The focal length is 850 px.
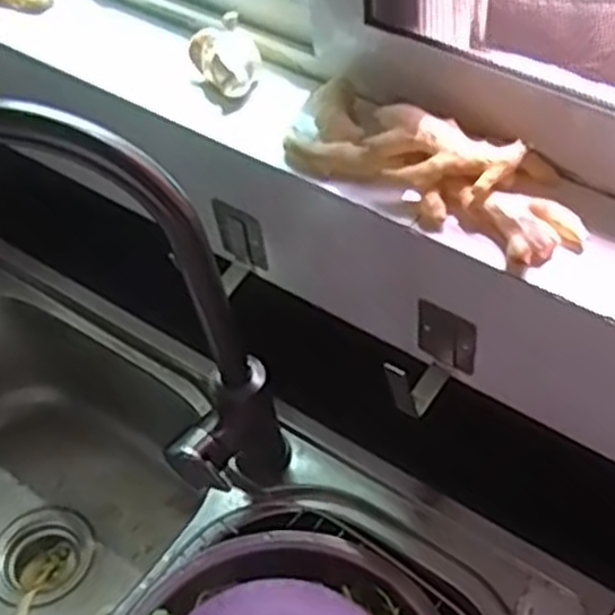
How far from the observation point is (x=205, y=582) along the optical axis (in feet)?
2.243

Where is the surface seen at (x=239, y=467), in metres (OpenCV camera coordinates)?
(-0.059, 0.139, 0.732)

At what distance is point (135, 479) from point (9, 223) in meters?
0.318

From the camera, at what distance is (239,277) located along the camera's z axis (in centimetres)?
75.6

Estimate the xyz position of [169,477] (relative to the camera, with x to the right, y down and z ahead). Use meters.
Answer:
(-0.151, 0.188, 0.936)

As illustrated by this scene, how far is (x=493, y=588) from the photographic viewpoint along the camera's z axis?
0.650 meters

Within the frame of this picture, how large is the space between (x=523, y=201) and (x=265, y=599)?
13.04 inches

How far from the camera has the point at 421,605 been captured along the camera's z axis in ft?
2.226

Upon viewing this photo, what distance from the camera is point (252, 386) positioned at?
0.644 metres

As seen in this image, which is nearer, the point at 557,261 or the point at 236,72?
the point at 557,261

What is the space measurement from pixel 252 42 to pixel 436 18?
15.7cm

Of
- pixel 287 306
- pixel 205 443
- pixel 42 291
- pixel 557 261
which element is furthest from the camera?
pixel 42 291

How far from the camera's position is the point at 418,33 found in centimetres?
60.9

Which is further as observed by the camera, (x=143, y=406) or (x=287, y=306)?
(x=143, y=406)

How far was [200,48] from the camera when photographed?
683 millimetres

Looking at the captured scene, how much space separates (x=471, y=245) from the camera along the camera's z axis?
571 mm

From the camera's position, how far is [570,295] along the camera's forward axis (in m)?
0.532

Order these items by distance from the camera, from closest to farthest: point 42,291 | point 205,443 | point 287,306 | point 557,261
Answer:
point 557,261 → point 205,443 → point 287,306 → point 42,291

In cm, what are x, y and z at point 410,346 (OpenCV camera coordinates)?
(8.5, 3.2, 69.3)

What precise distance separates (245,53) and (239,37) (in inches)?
0.52

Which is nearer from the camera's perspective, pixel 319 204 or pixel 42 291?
pixel 319 204

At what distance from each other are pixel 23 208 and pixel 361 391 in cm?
46.7

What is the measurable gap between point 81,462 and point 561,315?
562mm
